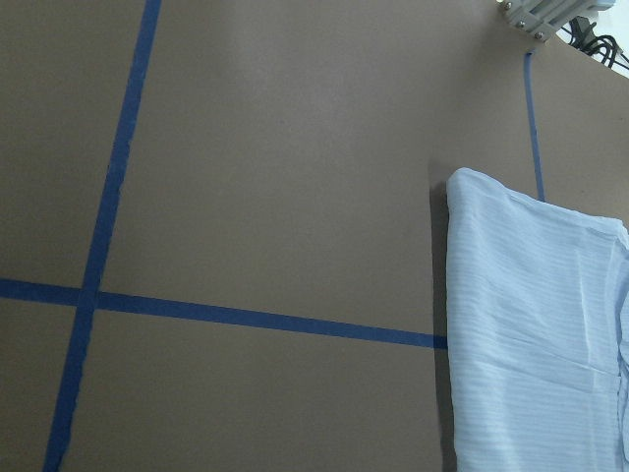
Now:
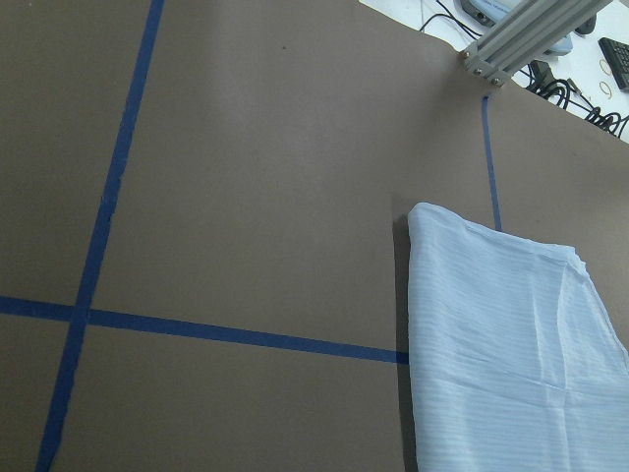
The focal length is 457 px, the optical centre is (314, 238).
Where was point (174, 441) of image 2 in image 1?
[195, 435]
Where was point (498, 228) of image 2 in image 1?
[542, 198]
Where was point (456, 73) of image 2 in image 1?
[496, 26]
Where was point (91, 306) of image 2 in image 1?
[100, 288]
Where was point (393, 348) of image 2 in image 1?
[430, 332]
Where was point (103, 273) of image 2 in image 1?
[113, 251]
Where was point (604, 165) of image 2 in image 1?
out of view
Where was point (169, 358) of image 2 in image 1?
[188, 344]
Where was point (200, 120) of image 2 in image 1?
[216, 77]
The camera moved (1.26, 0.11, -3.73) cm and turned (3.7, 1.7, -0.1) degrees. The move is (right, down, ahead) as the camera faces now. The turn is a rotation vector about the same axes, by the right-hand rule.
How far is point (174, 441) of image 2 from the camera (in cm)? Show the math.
In image 1: (195, 435)
Lens distortion: small
With the camera's turn undone = (195, 435) rotated by (-3.7, -1.7, 0.1) degrees = (176, 473)
Shift in y = 473 - 441 = 32 px
Pixels from centre = 473 - 238 = 235 px
Depth = (focal length * move down - pixels from centre * move ahead) / shift = (457 * 0.11 - 235 * (-3.73)) / 32 = (50.27 - (-876.55)) / 32 = 926.82 / 32 = 29.0 cm
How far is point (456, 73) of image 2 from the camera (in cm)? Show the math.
In image 1: (496, 26)
Lens distortion: small
With the camera's turn undone = (496, 26) rotated by (-3.7, -1.7, 0.1) degrees = (476, 63)
Shift in x = 476 - 456 = 20 px
Pixels from centre = 476 - 314 = 162 px
Depth = (focal length * move right - pixels from centre * move ahead) / shift = (457 * 1.26 - 162 * (-3.73)) / 20 = (575.82 - (-604.26)) / 20 = 1180.08 / 20 = 59.0 cm
